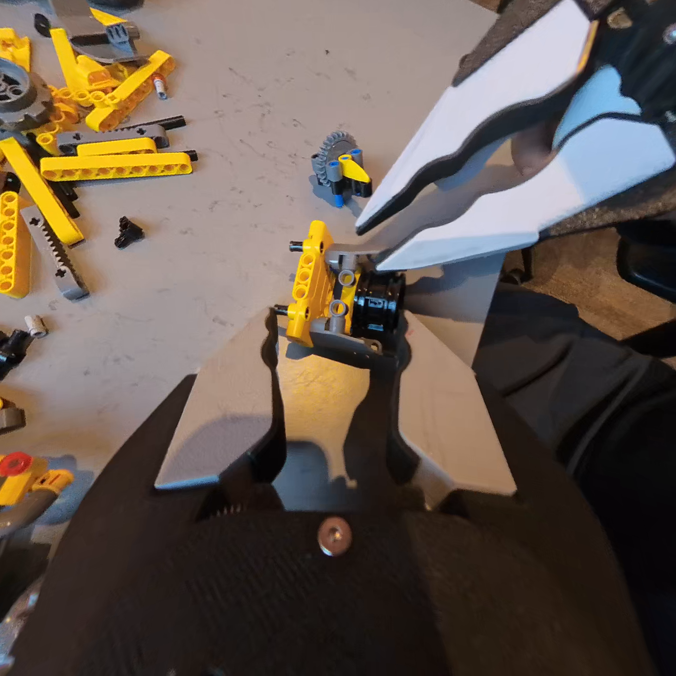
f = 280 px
How far does the camera sit from the black wheel hub @ x=380, y=304? Reply in plain English.
Answer:
Depth: 13.2 centimetres.
How far is the small black connector @ x=128, y=232 from where the picture was taken? Reply in plain English.
Answer:
Estimated at 14.7 centimetres.
what depth is the point at x=567, y=454 at
Reply in plain English.
Answer:
The point at x=567, y=454 sits about 23.6 centimetres away.
What depth would a depth sensor at the camera report for the point at x=468, y=429? Reply in plain English.
Answer:
Roughly 7.4 centimetres.
From the tabletop @ x=256, y=73, how far is the small black connector @ x=128, y=232? Reply in plain English.
Answer:
About 14.5 centimetres, straight-line.
I want the one farther from the camera, the dark office chair @ x=644, y=263 or the grey toothed rack @ x=55, y=252. Reply in plain English.
Answer:
Looks like the dark office chair.
